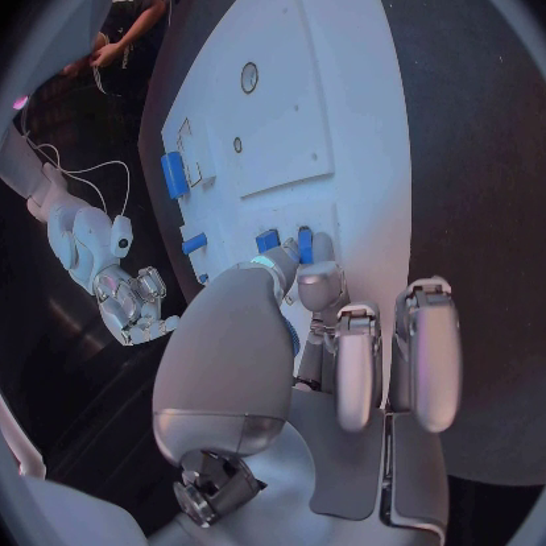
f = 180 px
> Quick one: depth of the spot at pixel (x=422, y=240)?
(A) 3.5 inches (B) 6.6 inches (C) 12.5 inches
A
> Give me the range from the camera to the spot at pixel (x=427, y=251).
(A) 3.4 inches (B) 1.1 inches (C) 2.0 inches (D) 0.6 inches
A
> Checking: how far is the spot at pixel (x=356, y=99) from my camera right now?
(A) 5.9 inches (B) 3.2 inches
B
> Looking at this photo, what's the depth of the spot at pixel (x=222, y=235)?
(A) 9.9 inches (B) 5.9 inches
A
